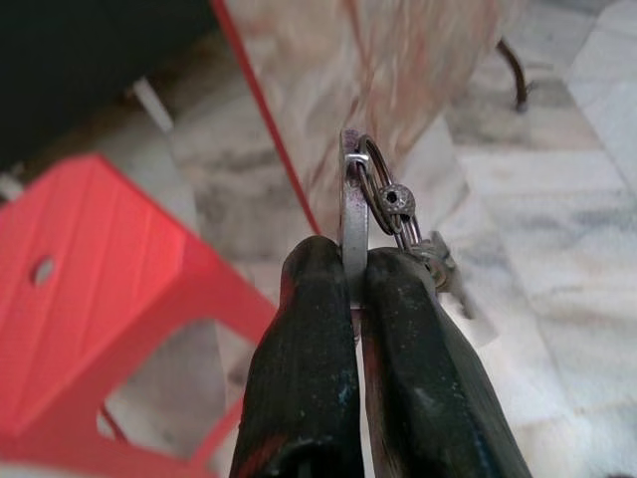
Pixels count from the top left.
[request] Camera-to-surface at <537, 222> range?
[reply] 32.8 inches
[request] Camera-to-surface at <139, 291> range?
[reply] 15.7 inches
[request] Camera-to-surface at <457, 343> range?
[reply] 2.5 inches
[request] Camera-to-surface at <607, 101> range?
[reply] 37.6 inches
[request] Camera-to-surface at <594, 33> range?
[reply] 42.4 inches
